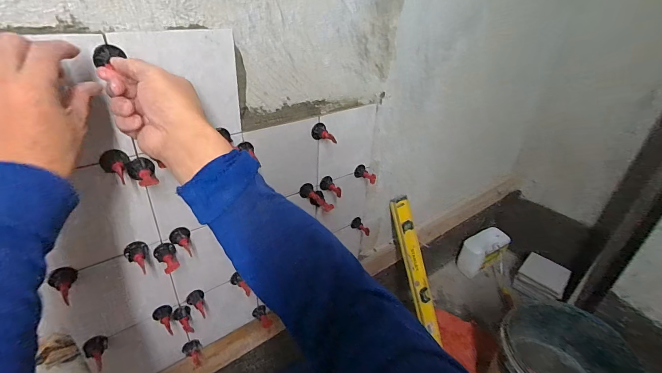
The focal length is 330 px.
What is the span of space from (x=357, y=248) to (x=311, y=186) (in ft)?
1.005

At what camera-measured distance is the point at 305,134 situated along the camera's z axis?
2.022 ft

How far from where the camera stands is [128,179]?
17.79 inches

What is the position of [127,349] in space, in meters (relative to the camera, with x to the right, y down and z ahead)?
(-0.356, 0.285, 0.585)

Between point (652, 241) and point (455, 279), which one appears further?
point (455, 279)

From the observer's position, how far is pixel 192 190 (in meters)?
0.328

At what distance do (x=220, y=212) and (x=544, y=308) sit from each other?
1.084m

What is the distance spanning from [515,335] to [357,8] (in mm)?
1089

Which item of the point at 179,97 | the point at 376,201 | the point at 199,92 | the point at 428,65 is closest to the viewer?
the point at 179,97

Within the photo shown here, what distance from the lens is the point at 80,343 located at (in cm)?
51.4

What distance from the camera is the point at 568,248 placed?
4.355 feet

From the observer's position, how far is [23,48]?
28.1 centimetres

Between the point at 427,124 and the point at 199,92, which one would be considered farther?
the point at 427,124

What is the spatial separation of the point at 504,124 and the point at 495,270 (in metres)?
0.627

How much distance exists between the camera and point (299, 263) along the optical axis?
0.330 m

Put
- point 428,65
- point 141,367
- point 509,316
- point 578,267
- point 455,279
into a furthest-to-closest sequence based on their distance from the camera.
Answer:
point 455,279, point 578,267, point 509,316, point 428,65, point 141,367

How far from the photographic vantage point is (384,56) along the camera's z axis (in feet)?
2.202

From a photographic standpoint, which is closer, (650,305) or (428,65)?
(428,65)

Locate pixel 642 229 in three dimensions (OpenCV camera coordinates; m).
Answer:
(0.871, 0.121, 0.936)

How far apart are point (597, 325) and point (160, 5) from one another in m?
1.201

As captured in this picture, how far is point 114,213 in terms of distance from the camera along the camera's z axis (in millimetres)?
465

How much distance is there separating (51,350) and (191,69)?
46.7 cm

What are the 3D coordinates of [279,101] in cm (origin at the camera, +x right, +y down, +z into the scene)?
(-8.8, -14.3, 56.7)
